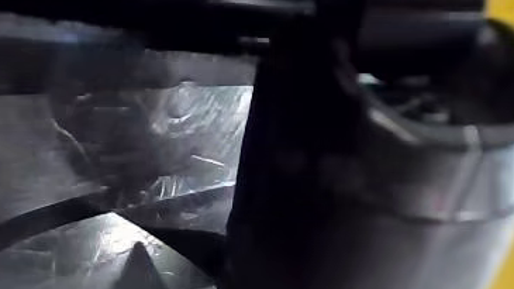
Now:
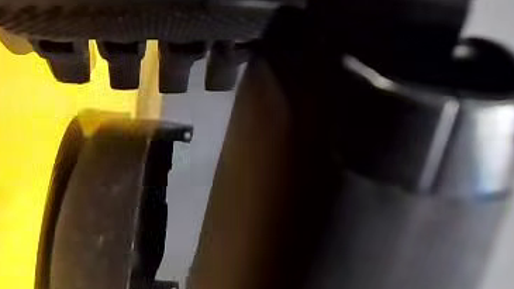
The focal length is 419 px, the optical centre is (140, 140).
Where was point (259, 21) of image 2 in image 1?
on the gripper
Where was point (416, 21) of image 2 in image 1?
on the gripper
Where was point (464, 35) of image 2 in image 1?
on the gripper
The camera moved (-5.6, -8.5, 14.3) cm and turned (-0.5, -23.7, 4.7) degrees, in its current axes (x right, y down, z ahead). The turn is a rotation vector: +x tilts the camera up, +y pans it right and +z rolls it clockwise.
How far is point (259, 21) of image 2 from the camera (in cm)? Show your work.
Same point in image 1: it moves with the camera, so can't triangulate
Depth by eye ≈ 6.2 cm
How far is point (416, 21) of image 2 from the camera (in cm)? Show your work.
Same point in image 1: it moves with the camera, so can't triangulate
Depth by eye ≈ 4.8 cm
